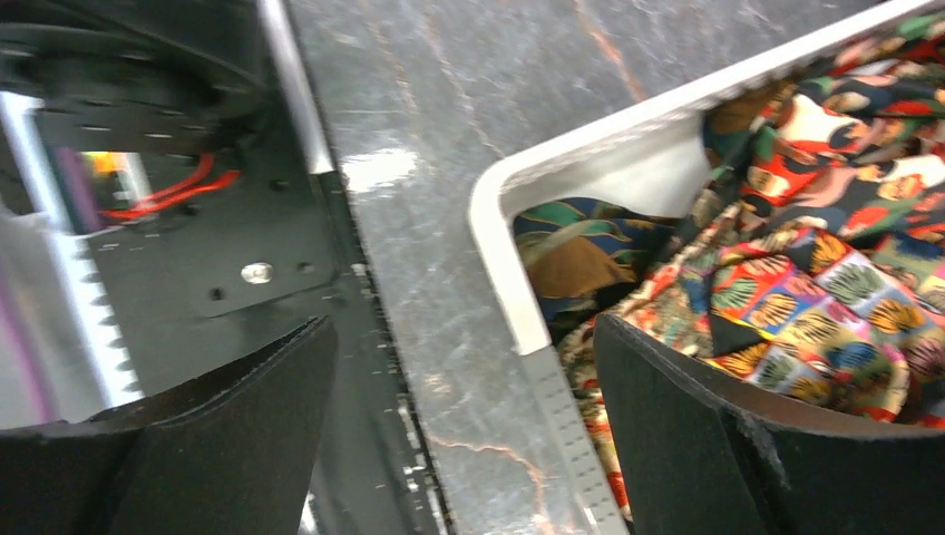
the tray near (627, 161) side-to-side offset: Right: 8.7 centimeters
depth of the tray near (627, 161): 25.9 centimeters
